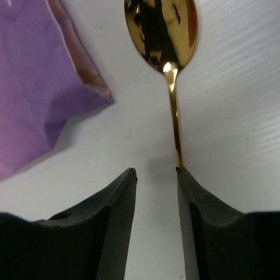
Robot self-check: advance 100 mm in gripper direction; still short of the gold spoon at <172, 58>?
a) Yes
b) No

b) No

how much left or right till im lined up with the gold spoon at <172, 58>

Right: 10 mm.

